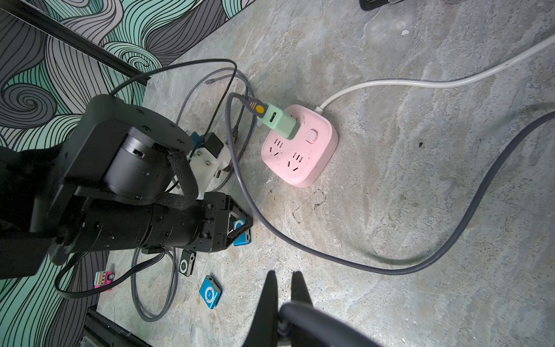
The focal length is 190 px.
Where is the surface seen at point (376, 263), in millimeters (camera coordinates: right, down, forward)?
(106, 97, 220)

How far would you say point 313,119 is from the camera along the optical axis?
275mm

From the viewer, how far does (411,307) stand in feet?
0.64

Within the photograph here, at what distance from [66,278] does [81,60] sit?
0.60 meters

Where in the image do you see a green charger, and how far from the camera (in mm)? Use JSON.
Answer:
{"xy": [279, 121], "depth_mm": 256}

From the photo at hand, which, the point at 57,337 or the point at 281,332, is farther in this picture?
the point at 57,337

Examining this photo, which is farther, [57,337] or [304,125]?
[57,337]

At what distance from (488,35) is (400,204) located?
0.20m

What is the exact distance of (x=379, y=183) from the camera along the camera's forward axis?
23.8cm

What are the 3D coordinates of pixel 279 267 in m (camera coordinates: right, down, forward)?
(-0.003, 0.127, 0.277)

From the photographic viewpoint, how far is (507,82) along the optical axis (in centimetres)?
19.9

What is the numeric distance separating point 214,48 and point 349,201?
1.701 feet

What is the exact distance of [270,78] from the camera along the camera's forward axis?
0.38 m

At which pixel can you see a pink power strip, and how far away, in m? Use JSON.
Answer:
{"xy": [299, 156], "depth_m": 0.270}

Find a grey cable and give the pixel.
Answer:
(390, 270)

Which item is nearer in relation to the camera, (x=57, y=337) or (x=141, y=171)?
(x=141, y=171)

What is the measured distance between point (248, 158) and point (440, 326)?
318 mm

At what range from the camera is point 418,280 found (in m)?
0.20

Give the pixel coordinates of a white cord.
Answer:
(420, 82)

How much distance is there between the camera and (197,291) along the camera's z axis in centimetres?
34.5

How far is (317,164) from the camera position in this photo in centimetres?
26.0
